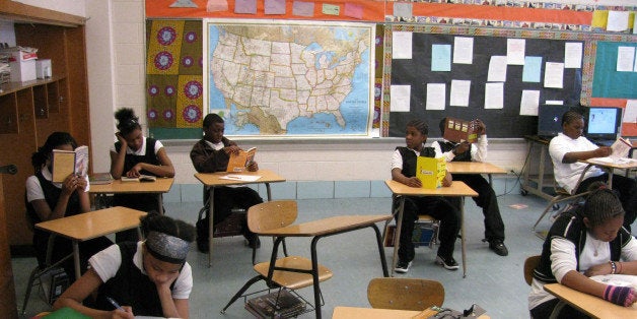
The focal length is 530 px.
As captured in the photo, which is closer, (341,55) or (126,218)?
(126,218)

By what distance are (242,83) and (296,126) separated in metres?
0.77

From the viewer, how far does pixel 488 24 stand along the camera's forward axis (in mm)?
6211

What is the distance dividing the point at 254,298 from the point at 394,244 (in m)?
1.20

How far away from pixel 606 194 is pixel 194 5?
447 cm

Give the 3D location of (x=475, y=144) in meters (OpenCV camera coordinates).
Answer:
(1.48, -0.14, 5.04)

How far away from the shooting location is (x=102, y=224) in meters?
2.99

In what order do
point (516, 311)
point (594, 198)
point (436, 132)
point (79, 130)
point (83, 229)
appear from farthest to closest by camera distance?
point (436, 132) → point (79, 130) → point (516, 311) → point (83, 229) → point (594, 198)

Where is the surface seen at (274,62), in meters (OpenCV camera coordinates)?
(-0.48, -1.06, 5.82)

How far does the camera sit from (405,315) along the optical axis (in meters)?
2.08

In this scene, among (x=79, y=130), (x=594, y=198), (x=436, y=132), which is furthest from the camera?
(x=436, y=132)

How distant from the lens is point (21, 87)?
354 cm

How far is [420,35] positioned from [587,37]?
2.13 meters

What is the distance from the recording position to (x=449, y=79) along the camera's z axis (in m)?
6.26

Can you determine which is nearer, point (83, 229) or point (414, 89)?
point (83, 229)

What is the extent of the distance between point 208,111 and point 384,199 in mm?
2270

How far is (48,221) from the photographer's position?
9.77 feet

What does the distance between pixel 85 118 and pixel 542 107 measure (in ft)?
16.7

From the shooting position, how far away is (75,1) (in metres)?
4.97

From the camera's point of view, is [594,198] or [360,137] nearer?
[594,198]

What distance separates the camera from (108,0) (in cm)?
539

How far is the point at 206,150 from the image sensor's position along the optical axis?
178 inches

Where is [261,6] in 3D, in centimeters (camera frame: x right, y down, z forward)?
(-61, -163, 569)
